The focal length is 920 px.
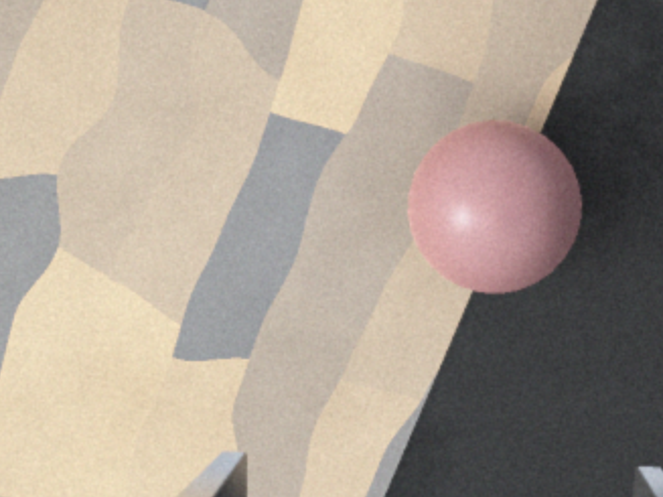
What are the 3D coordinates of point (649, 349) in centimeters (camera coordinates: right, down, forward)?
(8.3, 2.6, 23.1)

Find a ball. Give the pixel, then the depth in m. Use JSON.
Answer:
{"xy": [493, 205], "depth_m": 0.190}

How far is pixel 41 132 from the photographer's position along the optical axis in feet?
0.79

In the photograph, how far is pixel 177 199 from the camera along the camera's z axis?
23.9cm

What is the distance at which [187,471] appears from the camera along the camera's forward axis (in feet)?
0.83

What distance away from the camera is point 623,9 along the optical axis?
21.6 centimetres

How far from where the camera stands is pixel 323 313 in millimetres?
240

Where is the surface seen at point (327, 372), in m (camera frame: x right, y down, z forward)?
(-0.001, 0.033, 0.243)

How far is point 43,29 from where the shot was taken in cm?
23.5

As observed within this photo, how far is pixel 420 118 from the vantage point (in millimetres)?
227

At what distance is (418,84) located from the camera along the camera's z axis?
226 mm

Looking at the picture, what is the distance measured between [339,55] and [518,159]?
0.06 metres
